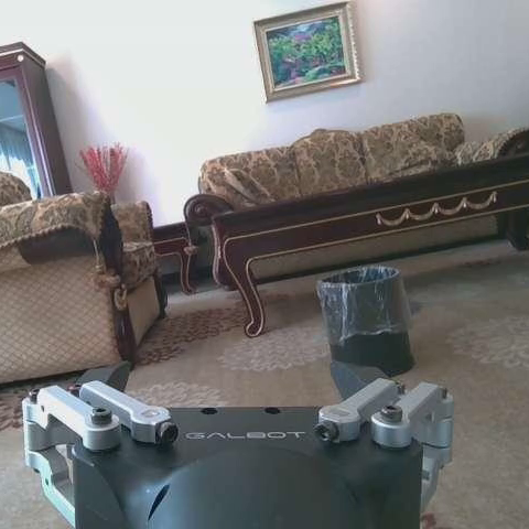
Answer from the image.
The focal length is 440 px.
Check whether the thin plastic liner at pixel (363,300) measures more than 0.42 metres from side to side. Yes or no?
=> No.
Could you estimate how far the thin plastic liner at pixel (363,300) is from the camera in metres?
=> The depth is 1.11 metres.
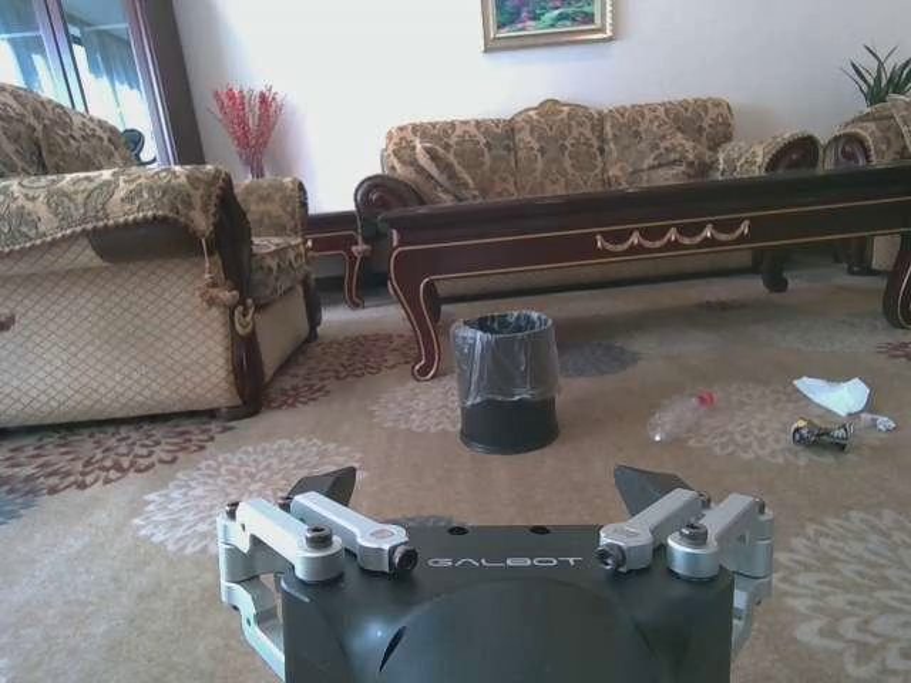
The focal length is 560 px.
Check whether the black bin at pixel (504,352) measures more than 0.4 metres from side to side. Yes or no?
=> No.
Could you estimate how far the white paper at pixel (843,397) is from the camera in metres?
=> The depth is 1.24 metres.
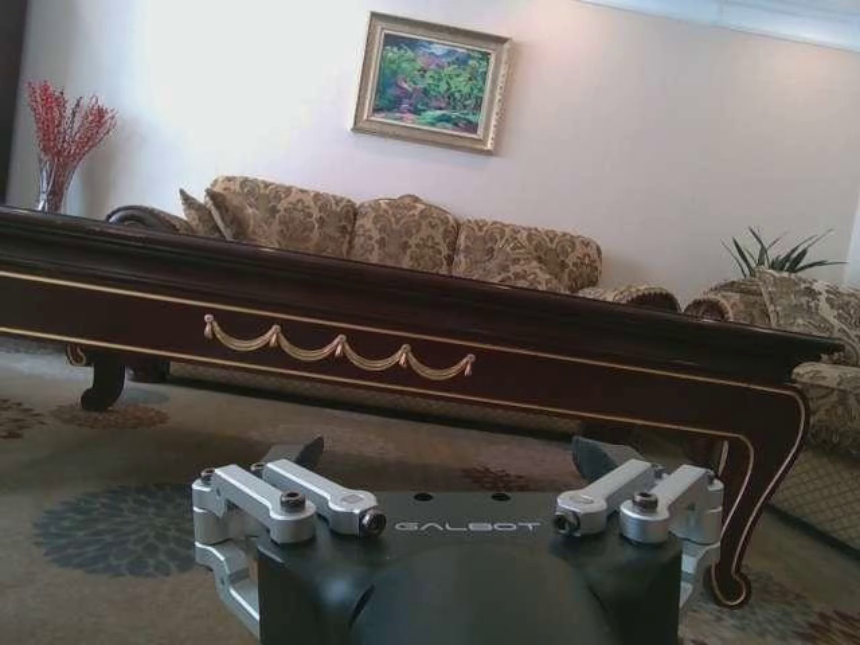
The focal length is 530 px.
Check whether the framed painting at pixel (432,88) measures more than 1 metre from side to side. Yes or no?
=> No.
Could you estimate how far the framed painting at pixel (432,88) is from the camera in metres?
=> The depth is 2.90 metres.
